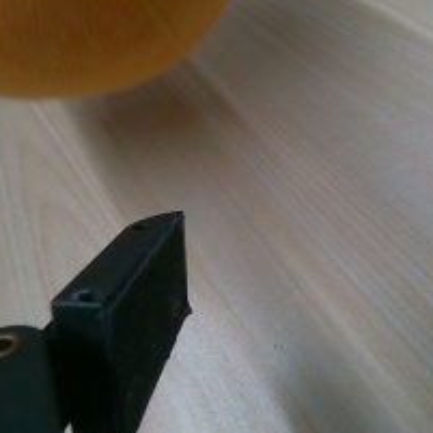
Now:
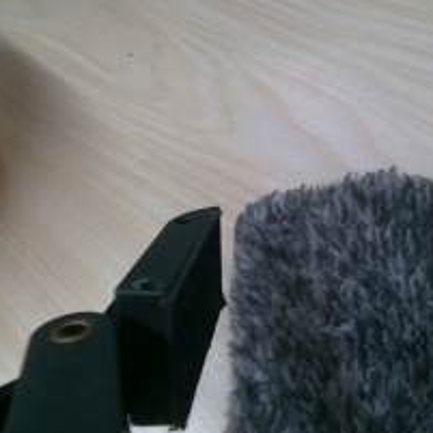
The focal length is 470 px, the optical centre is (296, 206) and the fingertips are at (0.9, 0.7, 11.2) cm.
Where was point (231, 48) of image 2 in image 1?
out of view
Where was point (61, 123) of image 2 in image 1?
[395, 90]
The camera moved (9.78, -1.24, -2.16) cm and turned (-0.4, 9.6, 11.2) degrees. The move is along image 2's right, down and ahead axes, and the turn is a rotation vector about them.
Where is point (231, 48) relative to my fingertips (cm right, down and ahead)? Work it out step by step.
In image 1: out of view, so can't triangulate
Depth ~ 19.6 cm
Right of the camera = (x - centre x) * depth / focal length = (231 - 296) * 19.6 / 470 = -2.7 cm
Down from the camera = (y - centre y) * depth / focal length = (48 - 206) * 19.6 / 470 = -6.6 cm
Offset = (right, down, depth) - fingertips = (-2.7, -6.6, 19.6) - (0.9, 0.7, 11.2) = (-3.6, -7.3, 8.4) cm
Between the fingers? no
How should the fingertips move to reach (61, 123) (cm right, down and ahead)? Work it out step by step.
In image 1: (395, 90)
Lens distortion: small
Corrected for the turn = (395, 90) rotated by (0.4, -9.6, -11.2) degrees = (291, 79)
Shift in x = 291 - 61 = 230 px
Pixels from centre = 291 - 296 = -5 px
Depth = (focal length * move right - pixels from centre * move ahead) / shift = (470 * 9.78 - (-5) * (-2.16)) / 230 = (4596.6 - 10.8) / 230 = 4585.8 / 230 = 19.9 cm
Right of the camera = (x - centre x) * depth / focal length = (61 - 296) * 19.9 / 470 = -9.9 cm
Down from the camera = (y - centre y) * depth / focal length = (123 - 206) * 19.9 / 470 = -3.5 cm
Offset = (right, down, depth) - fingertips = (-9.9, -3.5, 19.9) - (0.9, 0.7, 11.2) = (-10.8, -4.2, 8.7) cm
Between the fingers? no
